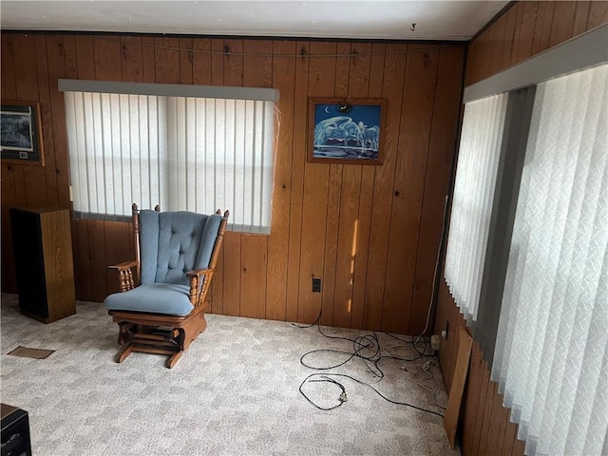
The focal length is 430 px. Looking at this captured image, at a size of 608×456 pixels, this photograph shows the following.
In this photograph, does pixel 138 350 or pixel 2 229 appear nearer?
pixel 138 350

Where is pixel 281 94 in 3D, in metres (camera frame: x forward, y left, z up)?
(3.15, 0.16, 0.98)

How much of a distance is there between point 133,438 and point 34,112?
2.72 metres

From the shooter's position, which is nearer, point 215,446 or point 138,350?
point 215,446

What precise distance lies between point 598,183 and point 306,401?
6.28ft

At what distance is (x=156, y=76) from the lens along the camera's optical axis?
3250mm

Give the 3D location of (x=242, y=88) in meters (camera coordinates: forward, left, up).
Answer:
(3.10, 0.44, 1.01)

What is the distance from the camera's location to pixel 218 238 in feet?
10.0

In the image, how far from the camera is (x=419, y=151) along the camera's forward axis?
3074mm

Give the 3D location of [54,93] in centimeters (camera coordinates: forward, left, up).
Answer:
(340, 198, 107)

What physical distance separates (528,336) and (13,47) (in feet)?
13.2

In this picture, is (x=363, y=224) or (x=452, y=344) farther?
(x=363, y=224)

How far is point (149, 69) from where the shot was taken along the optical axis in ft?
10.7

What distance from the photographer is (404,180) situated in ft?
10.3

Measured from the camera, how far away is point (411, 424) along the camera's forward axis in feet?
7.54

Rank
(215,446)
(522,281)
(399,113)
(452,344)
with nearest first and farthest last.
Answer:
(522,281), (215,446), (452,344), (399,113)

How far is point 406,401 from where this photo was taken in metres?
2.50

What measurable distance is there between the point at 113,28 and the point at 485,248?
2.92m

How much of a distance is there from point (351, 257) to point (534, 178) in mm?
1953

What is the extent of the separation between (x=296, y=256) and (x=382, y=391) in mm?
1228

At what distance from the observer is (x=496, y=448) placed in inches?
65.6

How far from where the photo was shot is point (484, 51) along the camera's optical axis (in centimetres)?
240

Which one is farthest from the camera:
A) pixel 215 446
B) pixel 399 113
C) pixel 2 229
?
pixel 2 229
